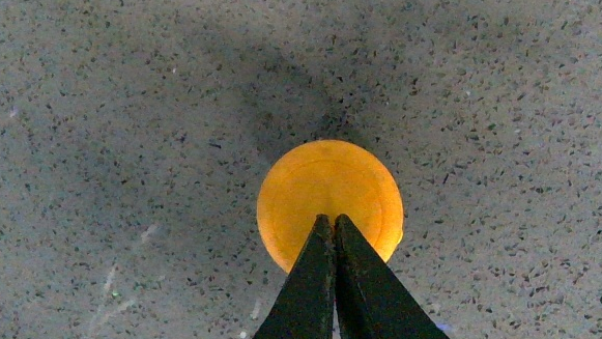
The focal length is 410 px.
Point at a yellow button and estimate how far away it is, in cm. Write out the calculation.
Pixel: (333, 177)
Opposite edges: (257, 211), (400, 196)
Span in pixels = √((400 - 257)² + (211 - 196)²) = 144 px
True span ≈ 3.7 cm
Distance = focal length · true span / span in pixels = 410 · 3.7 / 144 = 10.5 cm
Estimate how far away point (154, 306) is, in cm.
18.7
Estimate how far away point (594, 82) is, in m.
0.158
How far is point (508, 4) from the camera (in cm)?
16.5
